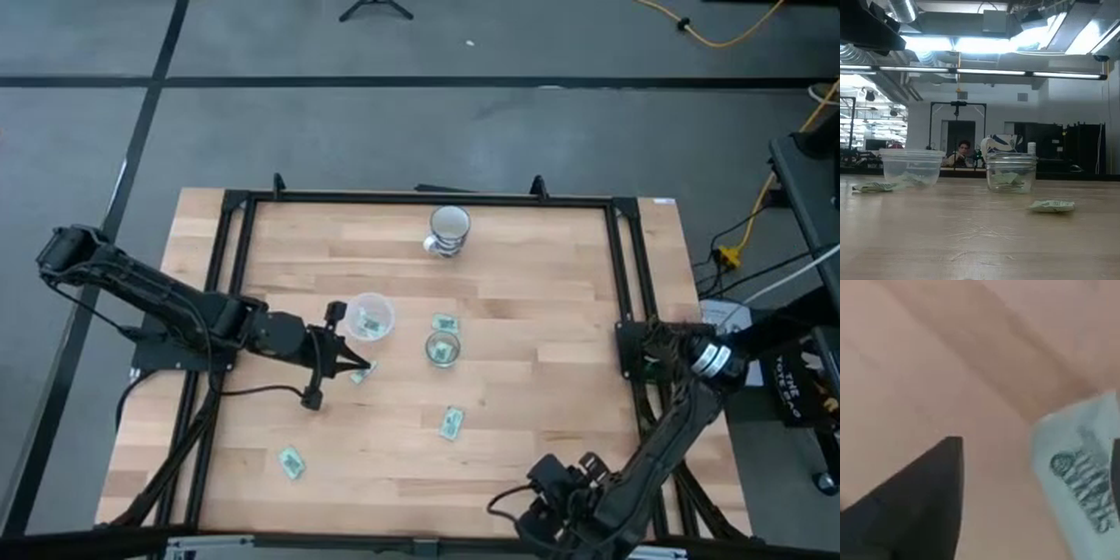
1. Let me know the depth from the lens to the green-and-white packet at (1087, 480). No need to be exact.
It's roughly 166 mm from the lens.
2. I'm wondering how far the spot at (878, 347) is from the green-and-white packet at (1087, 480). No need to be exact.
About 92 mm, straight-line.
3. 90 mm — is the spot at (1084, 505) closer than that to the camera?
No
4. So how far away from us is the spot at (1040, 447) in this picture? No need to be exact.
That's 166 mm.
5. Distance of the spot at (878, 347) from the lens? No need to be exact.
Roughly 169 mm.
